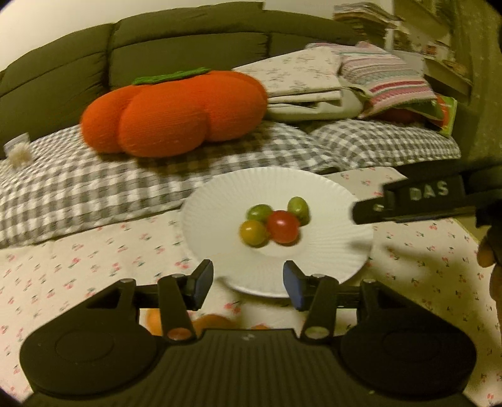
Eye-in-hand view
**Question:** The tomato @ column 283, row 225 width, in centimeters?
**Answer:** approx. 3.6 centimeters

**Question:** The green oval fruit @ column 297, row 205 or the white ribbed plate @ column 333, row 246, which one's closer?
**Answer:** the white ribbed plate

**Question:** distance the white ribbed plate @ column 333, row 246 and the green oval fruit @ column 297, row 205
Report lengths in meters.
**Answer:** approx. 0.067 meters

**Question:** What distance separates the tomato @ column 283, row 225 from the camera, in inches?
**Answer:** approx. 9.9 inches

